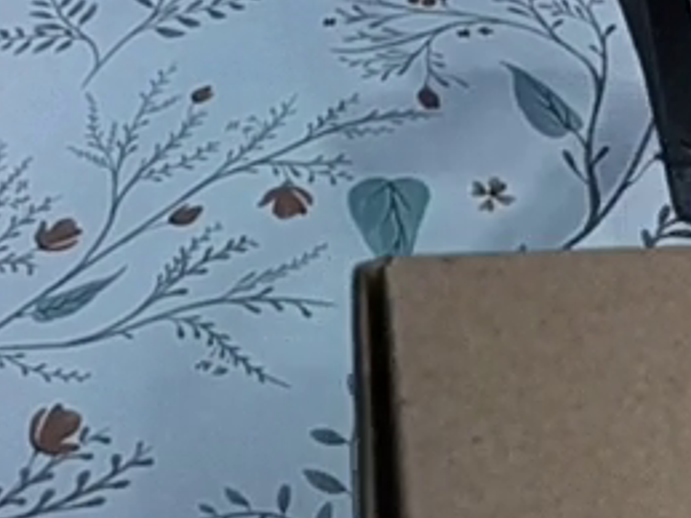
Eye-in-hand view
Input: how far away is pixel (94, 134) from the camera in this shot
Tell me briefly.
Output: Pixel (94, 134) has a depth from the camera of 23.2 cm.
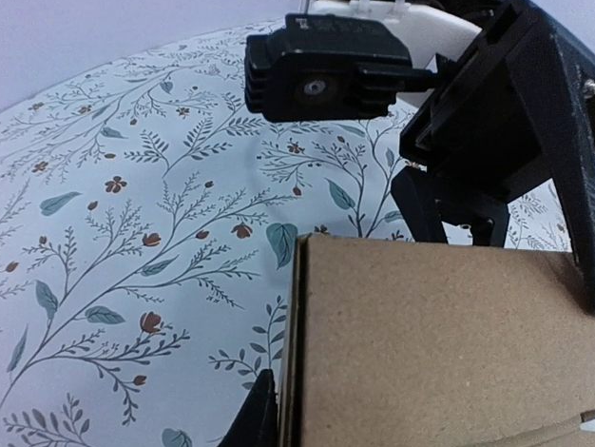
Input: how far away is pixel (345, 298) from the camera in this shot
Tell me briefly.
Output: Pixel (345, 298) has a depth from the camera of 6.2 cm.
